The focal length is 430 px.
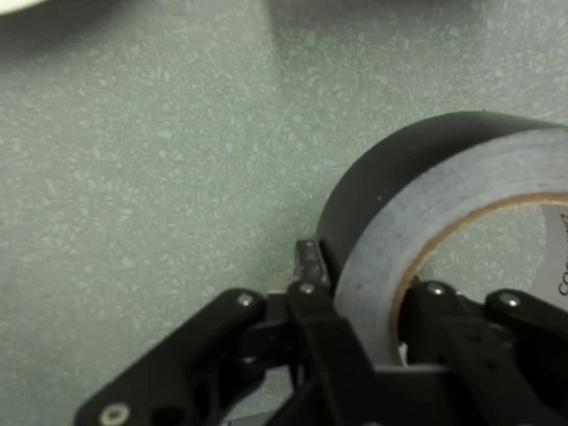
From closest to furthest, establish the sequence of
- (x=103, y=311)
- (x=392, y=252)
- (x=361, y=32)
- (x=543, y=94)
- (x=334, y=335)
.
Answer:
(x=334, y=335) → (x=392, y=252) → (x=361, y=32) → (x=543, y=94) → (x=103, y=311)

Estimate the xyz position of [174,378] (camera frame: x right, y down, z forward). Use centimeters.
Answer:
(-2.3, 3.5, 9.0)

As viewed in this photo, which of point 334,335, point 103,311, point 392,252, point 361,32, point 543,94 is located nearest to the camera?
point 334,335

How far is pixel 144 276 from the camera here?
266 mm

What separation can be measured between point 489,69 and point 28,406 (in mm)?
362

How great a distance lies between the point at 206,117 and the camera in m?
0.235

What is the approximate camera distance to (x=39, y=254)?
0.834 feet

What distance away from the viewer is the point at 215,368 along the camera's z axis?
0.332 ft

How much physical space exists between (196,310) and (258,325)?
0.173 m

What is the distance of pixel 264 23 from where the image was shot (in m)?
0.221

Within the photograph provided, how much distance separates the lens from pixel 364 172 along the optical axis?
147mm

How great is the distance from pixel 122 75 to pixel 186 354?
17.4 cm

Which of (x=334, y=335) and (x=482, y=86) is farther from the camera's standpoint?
(x=482, y=86)

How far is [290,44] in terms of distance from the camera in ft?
0.741

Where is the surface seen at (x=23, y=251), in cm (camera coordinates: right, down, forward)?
(-15.5, 2.3, 25.2)

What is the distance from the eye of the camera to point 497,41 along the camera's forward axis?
0.774 ft

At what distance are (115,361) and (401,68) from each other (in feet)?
0.835

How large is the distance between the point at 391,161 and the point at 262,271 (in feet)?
0.502

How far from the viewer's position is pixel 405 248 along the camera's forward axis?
4.88 inches

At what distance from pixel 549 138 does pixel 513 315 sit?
47 millimetres

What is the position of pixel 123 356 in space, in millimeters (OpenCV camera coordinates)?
(-107, 96, 286)

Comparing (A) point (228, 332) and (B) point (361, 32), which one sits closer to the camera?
(A) point (228, 332)

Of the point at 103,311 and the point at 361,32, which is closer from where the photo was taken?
the point at 361,32
